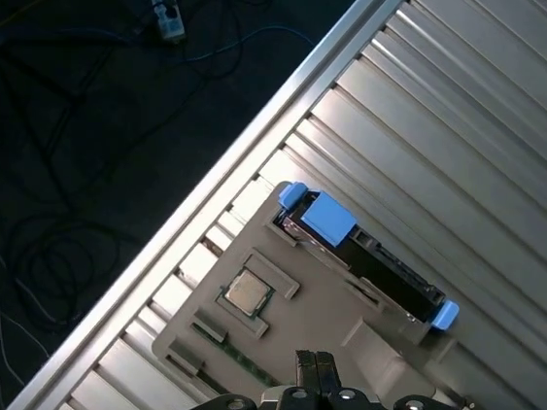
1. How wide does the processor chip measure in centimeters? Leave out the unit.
3.6
